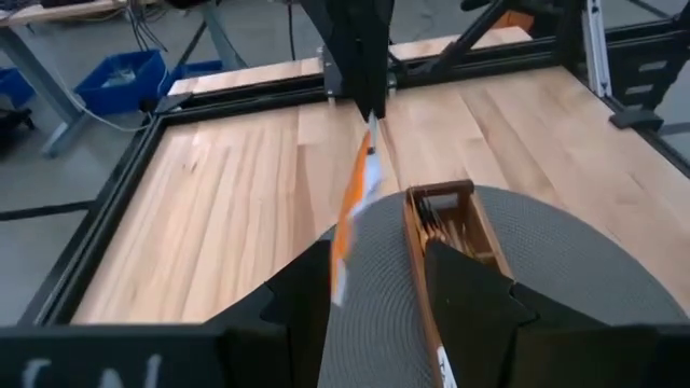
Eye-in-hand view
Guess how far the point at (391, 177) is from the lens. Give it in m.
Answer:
Close to 0.47 metres.
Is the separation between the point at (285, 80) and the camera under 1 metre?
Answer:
Yes.
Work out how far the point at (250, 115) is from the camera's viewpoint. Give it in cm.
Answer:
The depth is 63 centimetres.
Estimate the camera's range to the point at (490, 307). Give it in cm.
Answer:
Around 7 centimetres.
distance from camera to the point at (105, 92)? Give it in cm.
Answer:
Somewhere near 237 centimetres.
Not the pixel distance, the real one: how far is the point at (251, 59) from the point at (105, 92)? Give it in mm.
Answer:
The distance is about 1077 millimetres.
